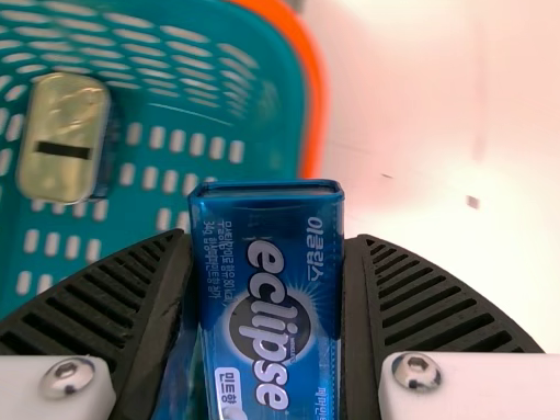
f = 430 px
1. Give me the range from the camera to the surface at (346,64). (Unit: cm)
26.0
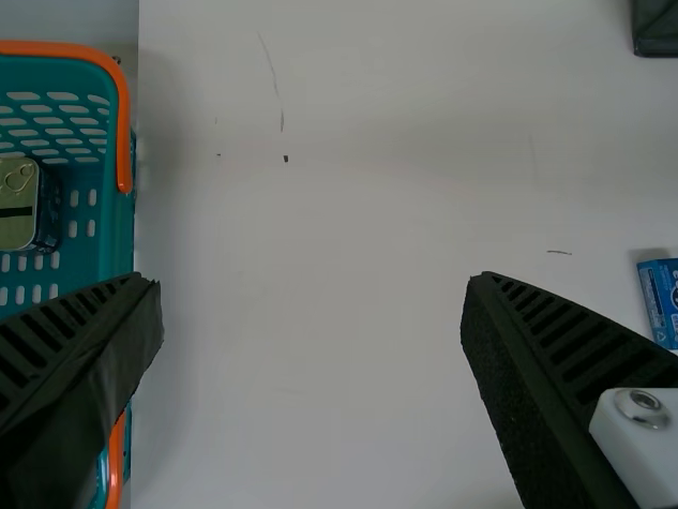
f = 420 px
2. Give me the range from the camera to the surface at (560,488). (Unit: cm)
6.5
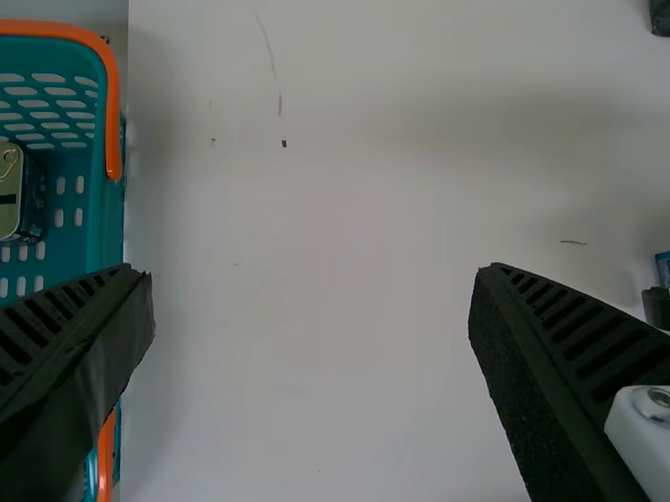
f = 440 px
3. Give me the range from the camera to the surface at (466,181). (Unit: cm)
37.2
